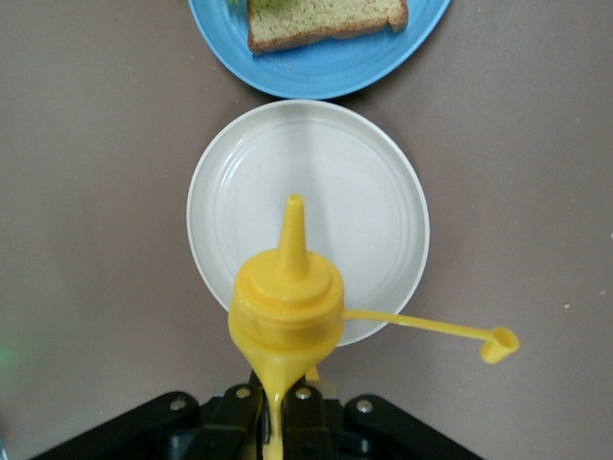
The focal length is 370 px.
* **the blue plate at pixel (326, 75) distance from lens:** 0.277 m.
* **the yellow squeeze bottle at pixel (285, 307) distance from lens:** 0.123 m.
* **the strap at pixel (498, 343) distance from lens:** 0.280 m.
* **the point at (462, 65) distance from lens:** 0.257 m.
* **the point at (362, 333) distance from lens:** 0.293 m.
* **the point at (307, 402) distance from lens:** 0.113 m.
